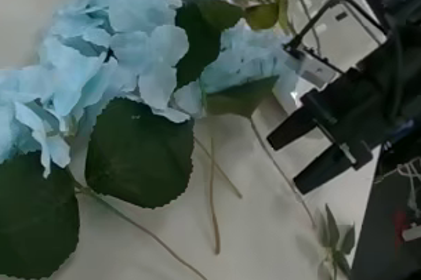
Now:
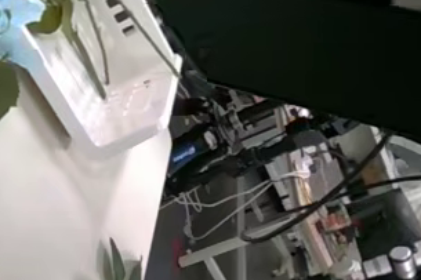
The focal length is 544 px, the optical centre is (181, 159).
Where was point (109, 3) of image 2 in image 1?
out of view
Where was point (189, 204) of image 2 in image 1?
[414, 176]
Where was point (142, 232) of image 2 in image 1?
[356, 201]
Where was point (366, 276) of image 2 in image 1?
out of view
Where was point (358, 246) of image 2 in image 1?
out of view
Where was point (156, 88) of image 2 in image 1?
hidden
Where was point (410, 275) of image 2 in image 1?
out of view
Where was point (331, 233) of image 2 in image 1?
out of view
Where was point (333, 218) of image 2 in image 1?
out of view
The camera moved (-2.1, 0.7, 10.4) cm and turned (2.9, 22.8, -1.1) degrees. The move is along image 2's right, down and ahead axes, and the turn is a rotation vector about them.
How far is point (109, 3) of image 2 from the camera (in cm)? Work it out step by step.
In image 1: out of view, so can't triangulate
Depth by eye ≈ 80.2 cm
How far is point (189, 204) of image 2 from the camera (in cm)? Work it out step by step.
In image 1: (414, 176)
Lens distortion: small
With the camera's turn undone = (414, 176) rotated by (-2.9, -22.8, 1.1) degrees = (184, 204)
Disparity in x = 184 − 189 = -5 px, too small to triangulate
Depth by eye ≈ 333.0 cm
